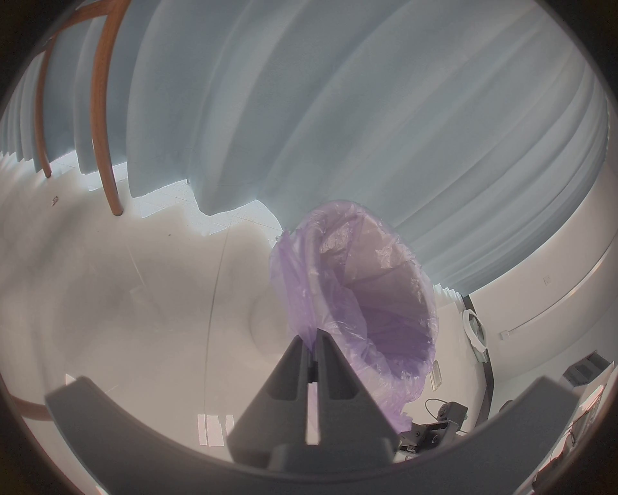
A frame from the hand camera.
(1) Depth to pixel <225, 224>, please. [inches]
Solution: 16.0 inches
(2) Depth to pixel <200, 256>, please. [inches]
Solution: 13.1 inches
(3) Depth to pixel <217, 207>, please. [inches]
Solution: 13.7 inches
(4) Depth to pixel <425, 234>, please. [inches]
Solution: 21.0 inches
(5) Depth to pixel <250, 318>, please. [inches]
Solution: 12.5 inches
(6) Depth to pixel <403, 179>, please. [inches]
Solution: 15.0 inches
